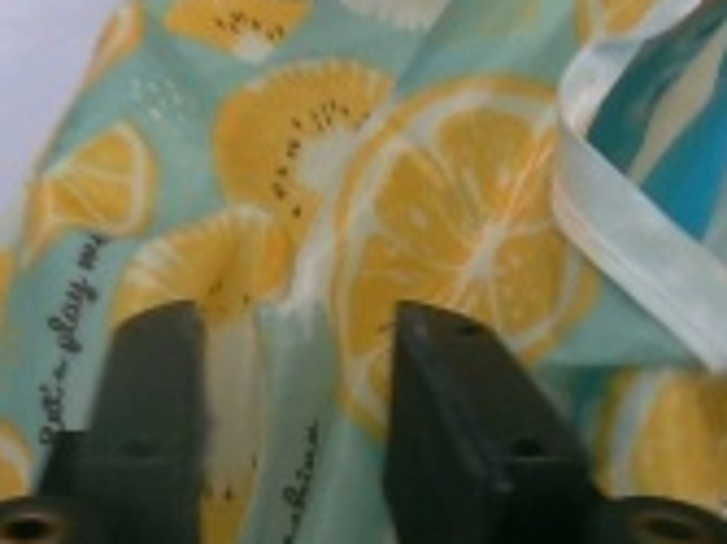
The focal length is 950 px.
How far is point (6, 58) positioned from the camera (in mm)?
420

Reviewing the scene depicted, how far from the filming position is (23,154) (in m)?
0.39

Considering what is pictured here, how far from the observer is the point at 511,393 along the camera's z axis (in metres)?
0.09

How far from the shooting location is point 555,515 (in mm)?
78

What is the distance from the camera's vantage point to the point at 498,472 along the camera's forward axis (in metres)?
0.08
